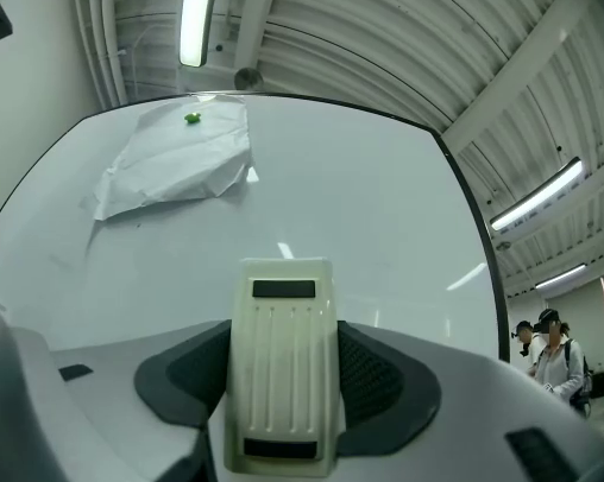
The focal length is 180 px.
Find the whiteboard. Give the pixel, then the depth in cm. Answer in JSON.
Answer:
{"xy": [367, 214], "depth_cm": 16.9}

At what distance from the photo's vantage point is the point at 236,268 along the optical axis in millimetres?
129

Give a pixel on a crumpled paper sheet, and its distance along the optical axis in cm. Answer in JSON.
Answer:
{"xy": [175, 166], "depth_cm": 16.7}

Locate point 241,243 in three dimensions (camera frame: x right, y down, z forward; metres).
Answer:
(-0.048, 0.003, 0.139)

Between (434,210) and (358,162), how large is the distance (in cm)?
10.8

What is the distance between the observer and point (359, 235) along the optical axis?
0.155 metres

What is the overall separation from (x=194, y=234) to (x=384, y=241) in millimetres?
167

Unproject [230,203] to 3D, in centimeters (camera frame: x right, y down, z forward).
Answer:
(-6.7, -3.5, 15.8)

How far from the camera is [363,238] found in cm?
15.5

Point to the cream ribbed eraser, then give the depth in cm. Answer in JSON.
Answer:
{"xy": [282, 338], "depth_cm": 8.0}

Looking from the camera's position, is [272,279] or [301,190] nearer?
[272,279]

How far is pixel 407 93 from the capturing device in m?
1.081

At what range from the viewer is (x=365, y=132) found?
10.11 inches

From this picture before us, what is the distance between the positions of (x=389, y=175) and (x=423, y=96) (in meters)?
1.630

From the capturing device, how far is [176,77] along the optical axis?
3.066 feet

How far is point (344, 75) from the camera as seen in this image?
106.3 centimetres

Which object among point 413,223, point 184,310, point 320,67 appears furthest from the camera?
point 320,67

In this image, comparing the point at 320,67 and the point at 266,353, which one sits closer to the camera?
the point at 266,353

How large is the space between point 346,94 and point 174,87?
1.637 meters

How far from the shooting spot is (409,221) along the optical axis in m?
0.171
